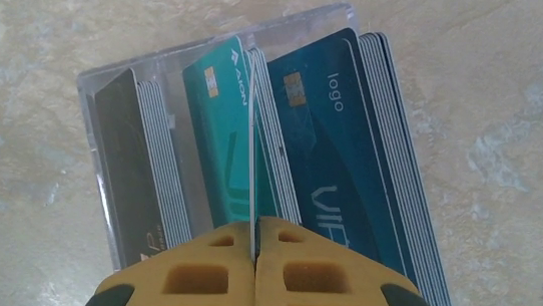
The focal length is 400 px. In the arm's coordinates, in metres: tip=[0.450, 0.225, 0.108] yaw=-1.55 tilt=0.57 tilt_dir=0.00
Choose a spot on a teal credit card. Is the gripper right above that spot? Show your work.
Teal credit card: pixel (215, 80)
Where the gripper would land: (257, 217)
Offset right in the image ≈ -0.014 m
Offset up in the image ≈ 0.042 m
Image right, in the arm's axes = (cos(yaw), sin(yaw)) = (cos(-1.55), sin(-1.55)) = (0.021, -1.000)
Image up, in the arm's axes = (-sin(yaw), cos(yaw)) = (1.000, 0.021)
Move = offset right * image right + offset up * image up = -0.014 * (0.021, -1.000) + 0.042 * (1.000, 0.021) = (0.042, 0.015) m
Target = tip + move = (0.450, 0.225) + (0.042, 0.015) = (0.492, 0.240) m
Length of the move = sqrt(0.042^2 + 0.015^2) = 0.045 m
Lined up (within 0.02 m)? 0.045 >= 0.02, so no
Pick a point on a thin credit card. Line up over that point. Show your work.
Thin credit card: pixel (348, 201)
Where the gripper would land: (257, 217)
Offset right in the image ≈ 0.028 m
Offset up in the image ≈ 0.004 m
Image right, in the arm's axes = (cos(yaw), sin(yaw)) = (cos(-1.55), sin(-1.55)) = (0.021, -1.000)
Image up, in the arm's axes = (-sin(yaw), cos(yaw)) = (1.000, 0.021)
Move = offset right * image right + offset up * image up = 0.028 * (0.021, -1.000) + 0.004 * (1.000, 0.021) = (0.005, -0.028) m
Target = tip + move = (0.450, 0.225) + (0.005, -0.028) = (0.455, 0.197) m
Length of the move = sqrt(0.005^2 + (-0.028)^2) = 0.028 m
Lined up before the move (within 0.02 m)? 0.028 >= 0.02, so no
